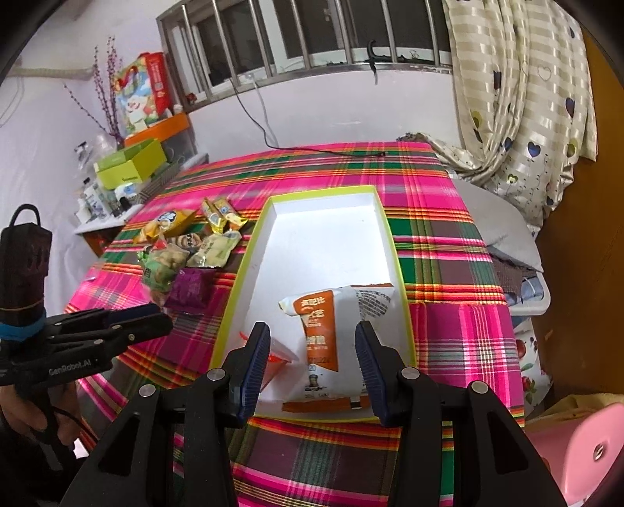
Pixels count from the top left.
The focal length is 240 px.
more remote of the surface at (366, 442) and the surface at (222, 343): the surface at (222, 343)
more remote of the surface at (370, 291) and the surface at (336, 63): the surface at (336, 63)
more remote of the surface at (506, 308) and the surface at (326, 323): the surface at (506, 308)
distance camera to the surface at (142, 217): 50 centimetres
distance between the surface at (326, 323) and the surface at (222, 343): 10 centimetres
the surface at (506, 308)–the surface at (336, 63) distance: 82 centimetres
